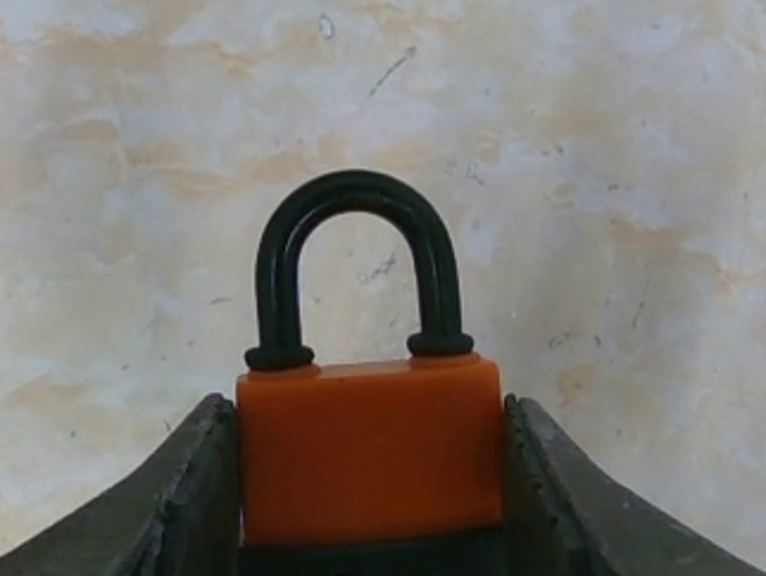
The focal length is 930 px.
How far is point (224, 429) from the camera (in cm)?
12.9
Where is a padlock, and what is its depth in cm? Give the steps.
Location: (369, 462)
Opposite edges: (239, 413), (501, 404)
Size in the image = sqrt((501 - 239)**2 + (413 - 404)**2) = 262 px
Real size ~ 4.0 cm
Distance = focal length * real size / size in the image = 930 * 4.0 / 262 = 14.2 cm
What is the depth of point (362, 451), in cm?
13.9
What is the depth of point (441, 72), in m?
0.266
